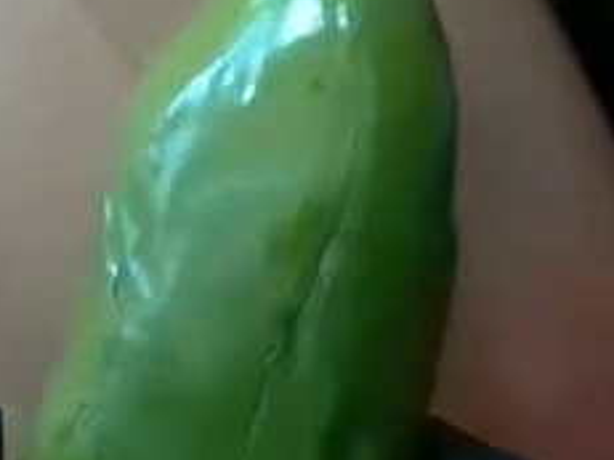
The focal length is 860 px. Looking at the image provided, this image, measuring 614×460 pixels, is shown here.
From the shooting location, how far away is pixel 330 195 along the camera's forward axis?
0.267ft

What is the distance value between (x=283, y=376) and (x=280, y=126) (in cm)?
2.3

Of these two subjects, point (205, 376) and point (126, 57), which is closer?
point (205, 376)

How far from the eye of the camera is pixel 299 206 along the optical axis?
8.1cm

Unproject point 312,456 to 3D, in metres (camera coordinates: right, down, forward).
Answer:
(0.000, 0.022, 0.083)

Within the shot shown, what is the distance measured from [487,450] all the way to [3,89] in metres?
0.073

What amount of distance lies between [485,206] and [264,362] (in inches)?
2.39

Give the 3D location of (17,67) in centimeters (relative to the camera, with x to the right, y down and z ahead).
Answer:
(-3.8, -2.1, 10.9)

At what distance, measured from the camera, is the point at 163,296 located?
83 mm

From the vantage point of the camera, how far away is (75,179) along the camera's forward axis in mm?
115

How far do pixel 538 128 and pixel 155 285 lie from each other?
0.231ft

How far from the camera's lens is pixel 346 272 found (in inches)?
3.25

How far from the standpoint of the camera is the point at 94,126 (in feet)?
0.373

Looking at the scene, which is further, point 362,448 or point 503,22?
point 503,22

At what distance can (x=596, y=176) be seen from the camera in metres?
0.137

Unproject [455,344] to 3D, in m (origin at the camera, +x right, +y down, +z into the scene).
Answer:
(0.022, 0.017, 0.137)

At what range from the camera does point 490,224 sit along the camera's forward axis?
13.4cm

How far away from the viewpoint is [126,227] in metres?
0.086

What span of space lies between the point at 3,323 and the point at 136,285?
0.042m

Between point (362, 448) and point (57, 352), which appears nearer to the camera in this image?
point (362, 448)

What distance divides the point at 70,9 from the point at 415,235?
55mm
